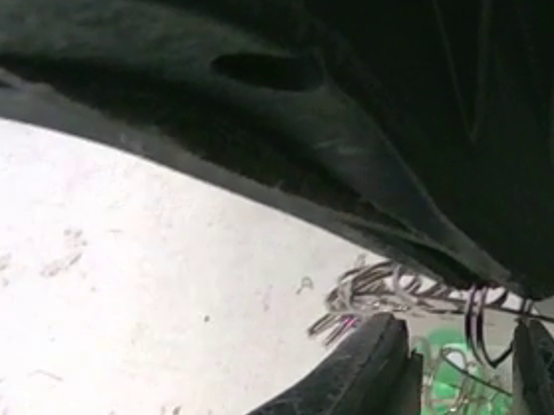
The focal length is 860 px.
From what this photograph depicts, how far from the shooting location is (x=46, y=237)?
43.4 cm

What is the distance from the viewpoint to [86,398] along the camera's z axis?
382 mm

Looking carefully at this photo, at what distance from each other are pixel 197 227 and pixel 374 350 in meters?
0.278

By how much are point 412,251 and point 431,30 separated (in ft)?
0.117

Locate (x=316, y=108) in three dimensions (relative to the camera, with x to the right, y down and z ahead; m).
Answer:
(0.004, -0.008, 0.074)

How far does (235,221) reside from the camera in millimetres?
387

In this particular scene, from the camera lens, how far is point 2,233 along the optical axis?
0.447 metres

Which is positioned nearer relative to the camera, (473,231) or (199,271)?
(473,231)

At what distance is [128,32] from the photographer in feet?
0.188

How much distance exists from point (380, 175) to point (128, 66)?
0.106 feet

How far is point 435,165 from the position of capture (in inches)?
3.65

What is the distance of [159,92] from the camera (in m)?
0.073

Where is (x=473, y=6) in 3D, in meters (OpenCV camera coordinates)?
(0.022, -0.022, 0.093)

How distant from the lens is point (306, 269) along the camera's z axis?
360 millimetres

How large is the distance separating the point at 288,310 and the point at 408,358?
22.5 centimetres

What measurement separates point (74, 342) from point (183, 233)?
2.56 inches

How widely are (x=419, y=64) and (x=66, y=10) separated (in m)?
0.045

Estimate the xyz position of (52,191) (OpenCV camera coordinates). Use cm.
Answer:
(-10.2, -0.7, 44.5)

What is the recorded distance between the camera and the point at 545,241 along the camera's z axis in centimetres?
11.7
